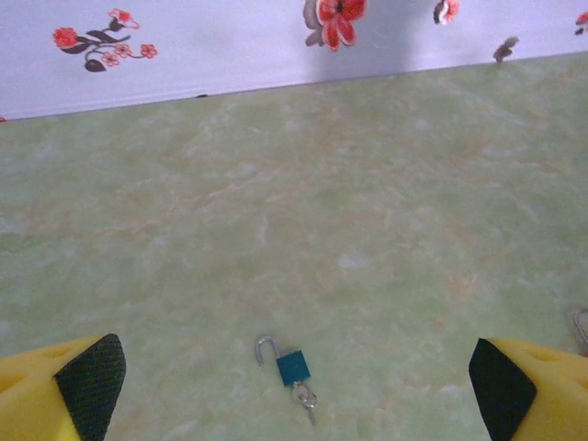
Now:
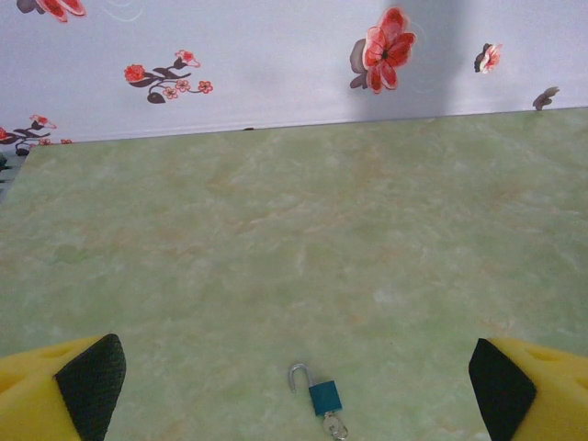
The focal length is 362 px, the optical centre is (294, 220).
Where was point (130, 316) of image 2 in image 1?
[86, 303]
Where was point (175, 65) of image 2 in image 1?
[110, 27]
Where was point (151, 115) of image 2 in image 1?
[91, 85]
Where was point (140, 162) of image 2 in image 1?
[85, 138]
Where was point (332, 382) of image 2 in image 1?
[299, 352]
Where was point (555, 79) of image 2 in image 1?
[514, 29]
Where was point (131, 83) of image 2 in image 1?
[64, 49]
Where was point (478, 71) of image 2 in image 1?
[437, 22]
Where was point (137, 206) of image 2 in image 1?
[85, 186]
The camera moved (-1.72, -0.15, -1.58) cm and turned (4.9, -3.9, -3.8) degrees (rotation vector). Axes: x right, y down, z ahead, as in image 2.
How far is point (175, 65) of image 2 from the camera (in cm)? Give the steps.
In image 1: (110, 27)
Lens distortion: small
With the camera's turn undone = (110, 27) rotated by (-4.9, 3.9, 3.8) degrees = (158, 60)
Disparity in x = 158 - 175 = -17 px
Pixels from centre = 158 - 294 = -136 px
Depth = (focal length * move right - pixels from centre * move ahead) / disparity = (362 * (-1.72) - (-136) * (-1.58)) / (-17) = (-622.64 - 214.88) / (-17) = -837.52 / (-17) = 49.3 cm
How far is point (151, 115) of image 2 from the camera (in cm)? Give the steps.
In image 1: (91, 85)
Lens distortion: small
With the camera's turn undone = (91, 85) rotated by (-4.9, 3.9, 3.8) degrees = (135, 112)
Disparity in x = 135 - 151 = -16 px
Pixels from centre = 135 - 294 = -159 px
Depth = (focal length * move right - pixels from centre * move ahead) / disparity = (362 * (-1.72) - (-159) * (-1.58)) / (-16) = (-622.64 - 251.22) / (-16) = -873.86 / (-16) = 54.6 cm
